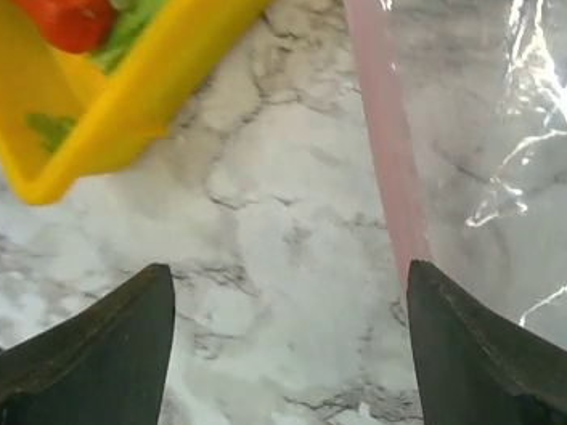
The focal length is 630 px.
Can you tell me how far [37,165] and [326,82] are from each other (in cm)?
15.4

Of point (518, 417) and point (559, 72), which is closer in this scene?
point (518, 417)

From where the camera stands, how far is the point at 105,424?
0.327 feet

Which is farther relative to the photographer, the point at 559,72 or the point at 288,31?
the point at 288,31

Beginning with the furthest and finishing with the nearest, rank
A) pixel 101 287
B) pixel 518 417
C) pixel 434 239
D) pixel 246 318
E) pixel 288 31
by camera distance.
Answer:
pixel 101 287 > pixel 246 318 > pixel 288 31 > pixel 434 239 > pixel 518 417

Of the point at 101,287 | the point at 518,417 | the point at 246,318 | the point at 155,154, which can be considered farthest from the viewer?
the point at 101,287

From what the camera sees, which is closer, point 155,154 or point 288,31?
point 288,31

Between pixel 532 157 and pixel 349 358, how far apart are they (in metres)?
0.12

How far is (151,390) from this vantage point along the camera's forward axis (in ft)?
0.42

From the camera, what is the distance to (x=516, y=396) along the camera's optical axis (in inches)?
2.83

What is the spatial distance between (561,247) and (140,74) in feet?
0.60

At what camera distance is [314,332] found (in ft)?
0.99

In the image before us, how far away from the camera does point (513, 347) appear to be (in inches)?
3.64

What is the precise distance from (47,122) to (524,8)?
0.818ft

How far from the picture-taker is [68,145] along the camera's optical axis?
0.966ft

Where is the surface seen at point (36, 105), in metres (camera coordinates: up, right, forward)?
(0.060, -0.136, 0.352)

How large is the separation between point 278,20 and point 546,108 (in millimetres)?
131

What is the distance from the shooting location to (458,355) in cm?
9.4

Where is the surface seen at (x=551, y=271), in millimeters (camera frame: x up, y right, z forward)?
(-23, 103, 238)

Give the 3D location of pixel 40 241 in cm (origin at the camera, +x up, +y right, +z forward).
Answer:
(-1.8, -15.6, 41.4)

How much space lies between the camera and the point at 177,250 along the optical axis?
34.7 cm

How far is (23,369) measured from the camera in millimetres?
88

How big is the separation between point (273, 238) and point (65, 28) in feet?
0.48
